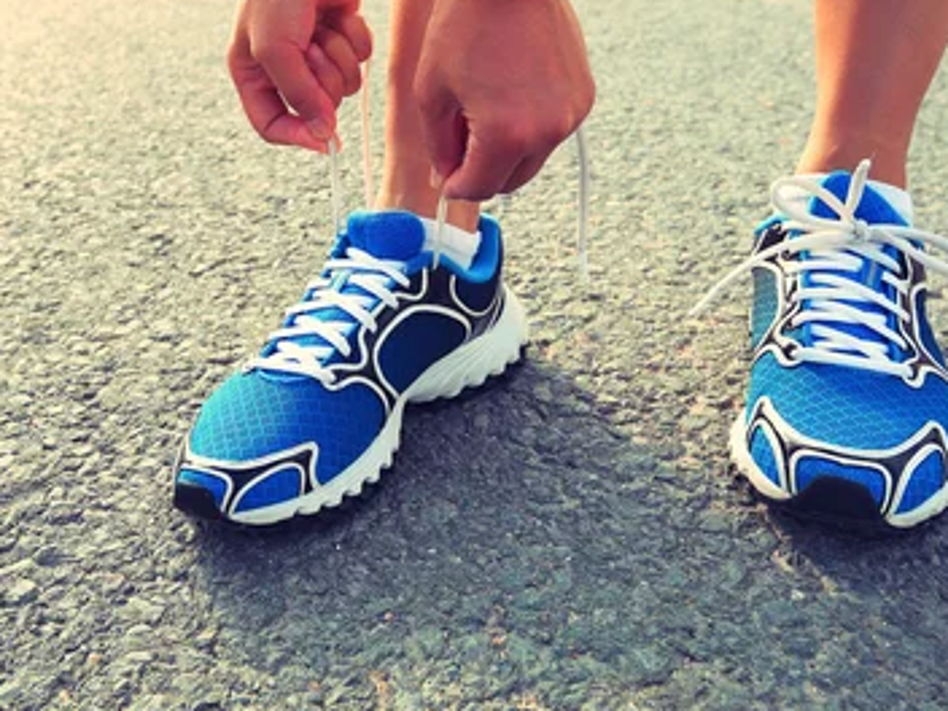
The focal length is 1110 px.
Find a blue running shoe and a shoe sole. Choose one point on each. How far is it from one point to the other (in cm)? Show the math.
Blue running shoe: pixel (849, 359), depth ≈ 48.4 cm
Shoe sole: pixel (389, 434), depth ≈ 50.0 cm
Gap across the image ≈ 20.3 cm
Depth gap = 50.0 - 48.4 = 1.6 cm
Straight-line distance = sqrt(gap across the image^2 + depth gap^2) = sqrt(20.3^2 + 1.6^2) = 20.4 cm
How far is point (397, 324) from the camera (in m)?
0.53
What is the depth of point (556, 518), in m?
0.46
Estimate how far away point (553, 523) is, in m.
0.46
